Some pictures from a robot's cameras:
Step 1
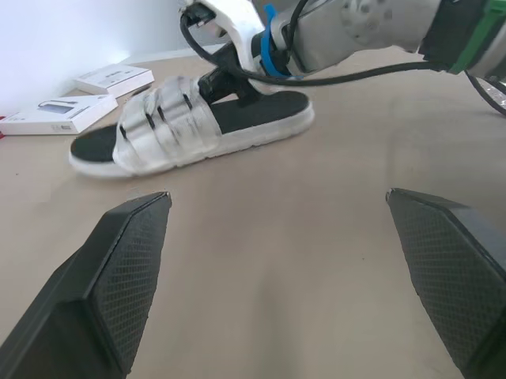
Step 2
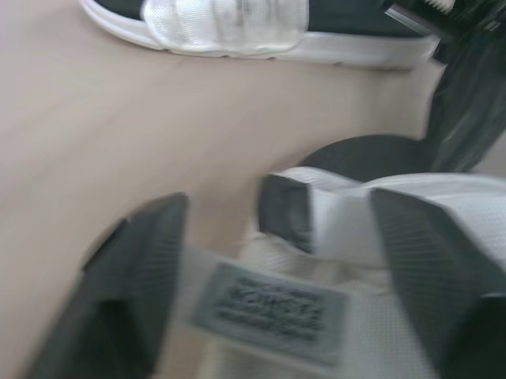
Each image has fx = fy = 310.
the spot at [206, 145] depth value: 16.4 cm
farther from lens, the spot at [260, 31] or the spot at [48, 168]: The spot at [260, 31]
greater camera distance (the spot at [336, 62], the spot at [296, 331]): The spot at [336, 62]
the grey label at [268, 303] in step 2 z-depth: 8.2 cm
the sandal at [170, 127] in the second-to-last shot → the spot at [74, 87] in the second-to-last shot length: 51.5 cm
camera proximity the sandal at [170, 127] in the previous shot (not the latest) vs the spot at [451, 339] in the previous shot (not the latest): The spot at [451, 339] in the previous shot (not the latest)
